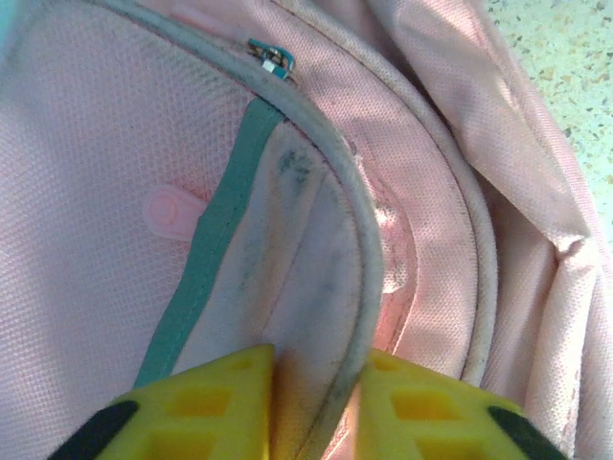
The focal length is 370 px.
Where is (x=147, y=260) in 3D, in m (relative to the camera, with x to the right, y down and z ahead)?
(-0.049, 0.009, 0.113)

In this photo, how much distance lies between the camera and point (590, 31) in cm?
12.9

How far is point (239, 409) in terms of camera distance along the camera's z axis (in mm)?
62

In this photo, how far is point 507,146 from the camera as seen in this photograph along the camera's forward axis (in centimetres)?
10.1

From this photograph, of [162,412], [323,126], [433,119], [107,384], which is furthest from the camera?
[107,384]

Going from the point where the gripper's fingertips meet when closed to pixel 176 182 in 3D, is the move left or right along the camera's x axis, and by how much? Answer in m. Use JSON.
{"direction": "left", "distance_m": 0.038}

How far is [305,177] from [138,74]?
0.06m

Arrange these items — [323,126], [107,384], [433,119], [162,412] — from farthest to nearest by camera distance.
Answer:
[107,384] → [433,119] → [323,126] → [162,412]

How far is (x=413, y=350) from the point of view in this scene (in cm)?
11.1

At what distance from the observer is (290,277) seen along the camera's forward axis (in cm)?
8.9

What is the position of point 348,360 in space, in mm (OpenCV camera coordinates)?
(9, 27, 77)

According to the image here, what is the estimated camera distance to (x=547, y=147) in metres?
0.11

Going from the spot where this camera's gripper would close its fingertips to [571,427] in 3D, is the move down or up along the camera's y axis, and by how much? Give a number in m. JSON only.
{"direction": "down", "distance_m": 0.021}

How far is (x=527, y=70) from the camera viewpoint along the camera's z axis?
0.447 feet

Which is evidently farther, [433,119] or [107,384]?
[107,384]

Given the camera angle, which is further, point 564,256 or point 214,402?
point 564,256

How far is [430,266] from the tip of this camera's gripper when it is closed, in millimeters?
45

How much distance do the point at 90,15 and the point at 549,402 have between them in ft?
0.54

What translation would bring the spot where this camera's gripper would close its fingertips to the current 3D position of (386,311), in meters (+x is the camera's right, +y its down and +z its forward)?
(0.022, -0.010, 0.018)

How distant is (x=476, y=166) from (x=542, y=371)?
60 mm

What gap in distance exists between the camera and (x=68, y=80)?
0.11 meters

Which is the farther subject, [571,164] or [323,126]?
[571,164]

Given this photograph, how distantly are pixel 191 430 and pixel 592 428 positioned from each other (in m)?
0.12

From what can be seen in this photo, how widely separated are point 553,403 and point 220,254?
3.92 inches

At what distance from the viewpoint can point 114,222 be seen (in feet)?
0.37

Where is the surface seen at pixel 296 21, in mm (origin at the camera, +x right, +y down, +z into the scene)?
(-3, -57, 102)

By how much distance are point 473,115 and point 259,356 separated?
8.3cm
